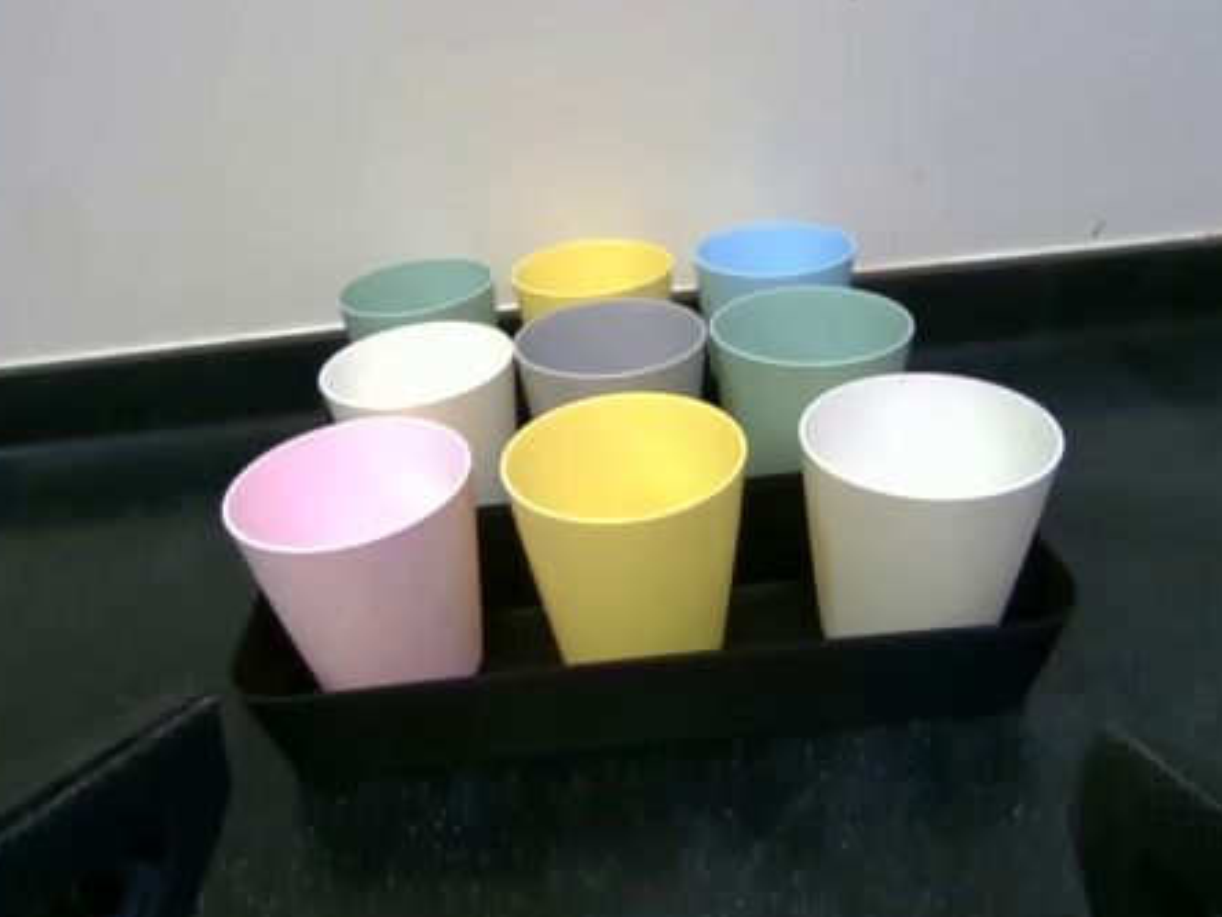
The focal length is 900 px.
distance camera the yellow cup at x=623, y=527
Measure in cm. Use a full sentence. As far as I can tell, the yellow cup at x=623, y=527 is 24.1 cm from the camera.
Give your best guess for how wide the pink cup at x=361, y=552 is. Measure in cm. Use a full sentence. The pink cup at x=361, y=552 is approximately 6.8 cm in width.
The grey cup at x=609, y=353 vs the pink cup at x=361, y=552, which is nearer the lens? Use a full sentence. Of the grey cup at x=609, y=353 and the pink cup at x=361, y=552, the camera is closer to the pink cup.
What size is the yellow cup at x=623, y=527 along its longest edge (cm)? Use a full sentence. Tip to tip, the yellow cup at x=623, y=527 measures about 8.9 cm.
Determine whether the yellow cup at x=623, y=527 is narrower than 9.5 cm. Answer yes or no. yes
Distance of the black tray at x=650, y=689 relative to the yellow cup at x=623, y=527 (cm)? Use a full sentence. Measured point to point, the yellow cup at x=623, y=527 and the black tray at x=650, y=689 are 5.7 cm apart.
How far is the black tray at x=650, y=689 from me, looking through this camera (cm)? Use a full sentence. In camera coordinates, the black tray at x=650, y=689 has a depth of 26.7 cm.
